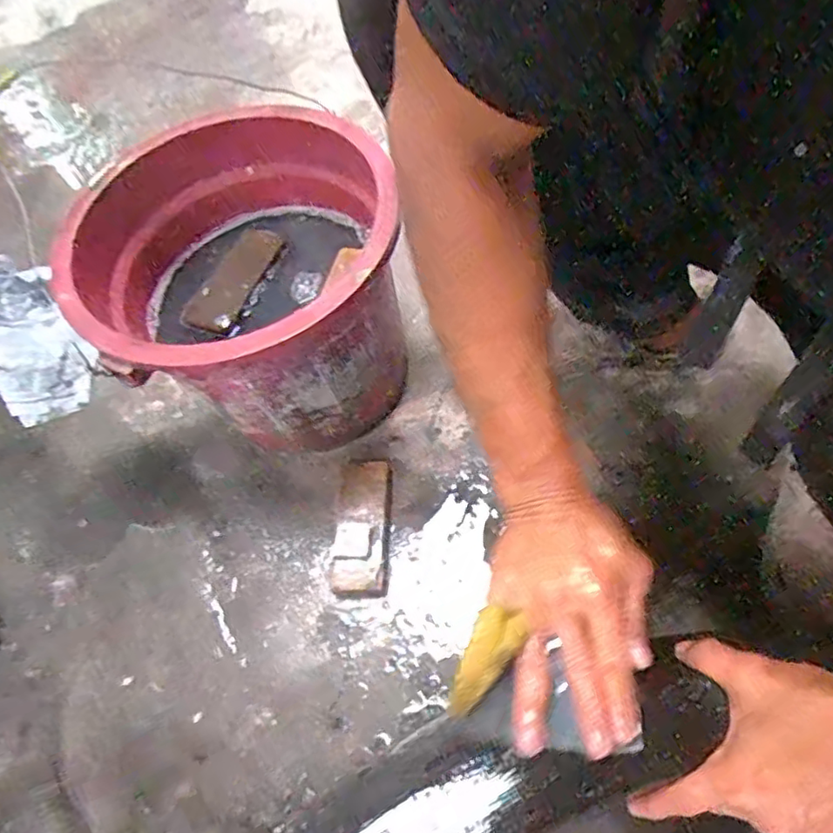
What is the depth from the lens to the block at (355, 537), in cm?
58.4
